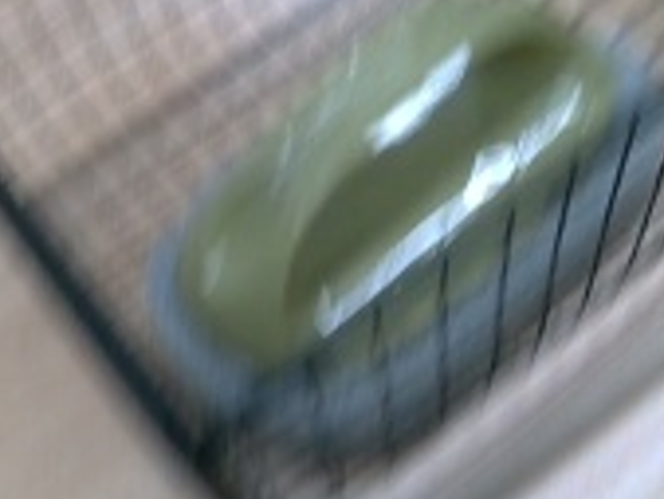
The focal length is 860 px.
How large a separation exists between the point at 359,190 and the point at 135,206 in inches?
3.30

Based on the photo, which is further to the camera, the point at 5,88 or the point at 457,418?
the point at 5,88

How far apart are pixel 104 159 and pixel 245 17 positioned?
0.068 m

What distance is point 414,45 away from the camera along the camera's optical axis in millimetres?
199

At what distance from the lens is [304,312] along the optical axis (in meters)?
0.186

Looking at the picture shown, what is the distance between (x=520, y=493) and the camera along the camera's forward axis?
0.621ft

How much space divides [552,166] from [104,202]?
4.91 inches

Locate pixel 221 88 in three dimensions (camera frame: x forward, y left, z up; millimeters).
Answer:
(266, 35, 50)

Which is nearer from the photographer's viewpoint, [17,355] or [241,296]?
[241,296]

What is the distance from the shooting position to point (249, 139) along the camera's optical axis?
0.830ft

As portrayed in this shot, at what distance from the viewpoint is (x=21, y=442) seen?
20.8 centimetres

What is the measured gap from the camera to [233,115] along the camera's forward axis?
0.259m

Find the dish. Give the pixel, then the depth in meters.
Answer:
(394,194), 0.190 meters

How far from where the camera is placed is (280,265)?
0.185 meters

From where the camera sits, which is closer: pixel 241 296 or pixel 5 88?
pixel 241 296

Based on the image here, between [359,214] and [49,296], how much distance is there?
97 mm

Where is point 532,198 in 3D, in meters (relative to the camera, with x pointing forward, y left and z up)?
(0.196, -0.043, 0.011)

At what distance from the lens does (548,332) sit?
0.686ft

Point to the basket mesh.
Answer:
(21, 194)
